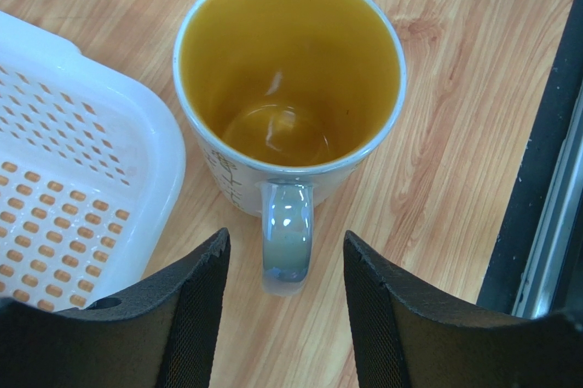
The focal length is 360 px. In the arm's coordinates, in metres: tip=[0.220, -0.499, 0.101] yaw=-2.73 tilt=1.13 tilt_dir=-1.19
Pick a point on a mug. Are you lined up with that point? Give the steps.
Mug: at (289, 86)
Spot straight below the gripper: (285, 240)
Error right in the image ≈ 0.003 m
Error up in the image ≈ 0.092 m
Image right, in the arm's axes = (cos(yaw), sin(yaw)) = (cos(-2.73), sin(-2.73)) = (-0.916, -0.400)
Image up, in the arm's axes = (-sin(yaw), cos(yaw)) = (0.400, -0.916)
Move = error right × image right + error up × image up = 0.003 × (-0.916, -0.400) + 0.092 × (0.400, -0.916) = (0.034, -0.085) m
Goal = tip + move = (0.220, -0.499) + (0.034, -0.085) = (0.254, -0.584) m
Distance to move = √(0.034² + (-0.085)²) = 0.092 m
Lined up (within 0.02 m)? 0.092 ≥ 0.02, so no
